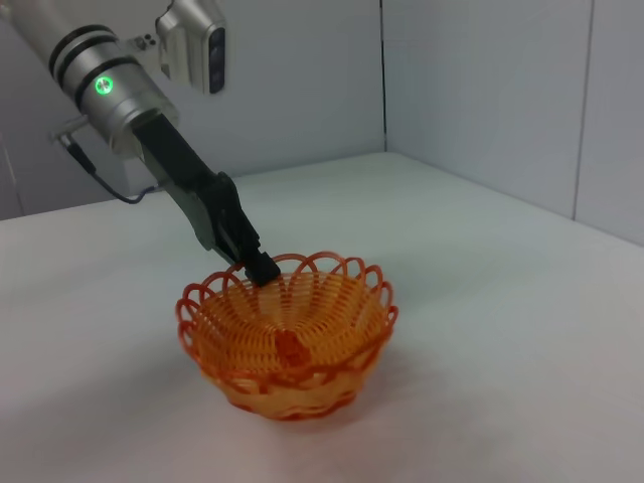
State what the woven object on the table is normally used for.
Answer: It is a basket, normally used for holding or carrying small items such as fruit or bread.
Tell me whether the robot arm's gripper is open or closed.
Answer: The gripper looks closed, with its dark fingers together at the basket's rim.
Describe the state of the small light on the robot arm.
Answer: Lit up green
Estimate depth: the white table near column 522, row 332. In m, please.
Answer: Approx. 0.440 metres.
